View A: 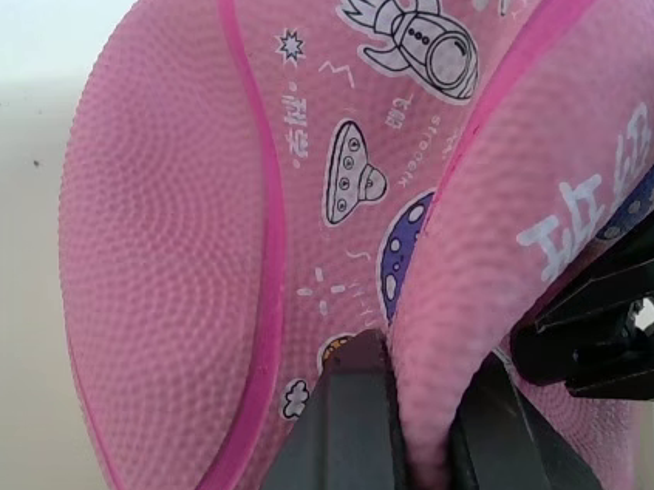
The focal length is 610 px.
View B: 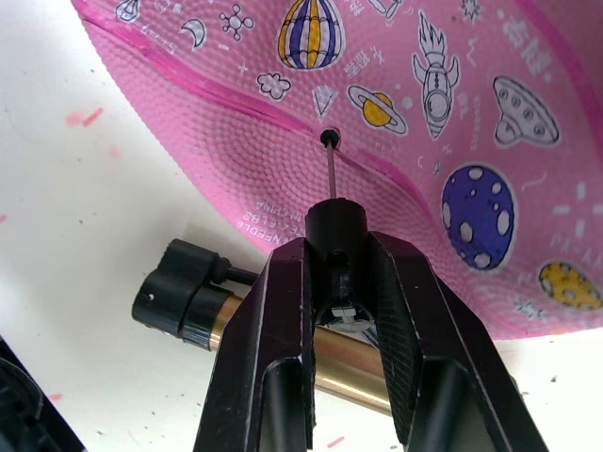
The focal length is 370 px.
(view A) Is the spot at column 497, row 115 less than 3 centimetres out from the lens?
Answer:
no
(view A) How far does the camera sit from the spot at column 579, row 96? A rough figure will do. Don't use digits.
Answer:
seven centimetres
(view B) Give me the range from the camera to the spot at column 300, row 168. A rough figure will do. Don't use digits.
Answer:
twelve centimetres
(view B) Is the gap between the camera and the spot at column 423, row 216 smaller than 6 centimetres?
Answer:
no
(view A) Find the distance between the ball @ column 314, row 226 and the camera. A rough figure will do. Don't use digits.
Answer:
eleven centimetres
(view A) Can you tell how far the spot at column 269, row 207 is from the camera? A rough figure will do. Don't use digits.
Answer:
eleven centimetres
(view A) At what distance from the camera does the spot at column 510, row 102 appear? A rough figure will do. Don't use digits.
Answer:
seven centimetres
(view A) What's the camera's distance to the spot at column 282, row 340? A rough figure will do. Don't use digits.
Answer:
ten centimetres
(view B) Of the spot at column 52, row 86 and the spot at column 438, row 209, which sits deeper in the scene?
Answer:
the spot at column 52, row 86
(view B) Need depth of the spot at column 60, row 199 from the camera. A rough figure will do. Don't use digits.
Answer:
twenty centimetres
